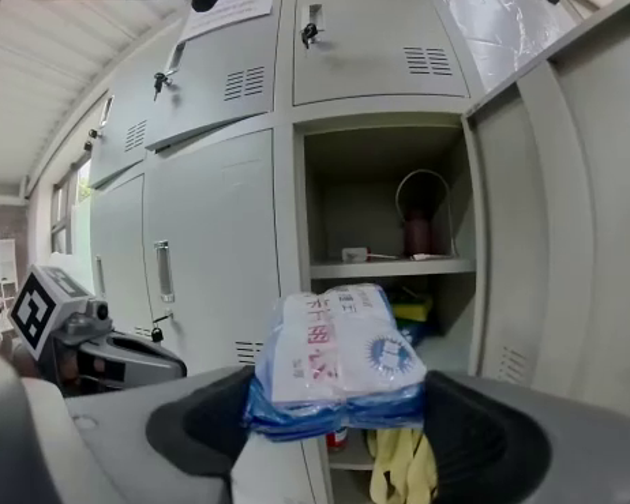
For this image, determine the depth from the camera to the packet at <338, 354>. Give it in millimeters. 87
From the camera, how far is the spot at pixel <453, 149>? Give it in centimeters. 35.6
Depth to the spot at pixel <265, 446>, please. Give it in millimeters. 303
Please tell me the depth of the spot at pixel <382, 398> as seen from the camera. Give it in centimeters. 6.8
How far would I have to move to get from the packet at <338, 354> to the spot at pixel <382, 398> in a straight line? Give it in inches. 1.1
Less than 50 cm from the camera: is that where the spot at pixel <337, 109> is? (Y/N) Y
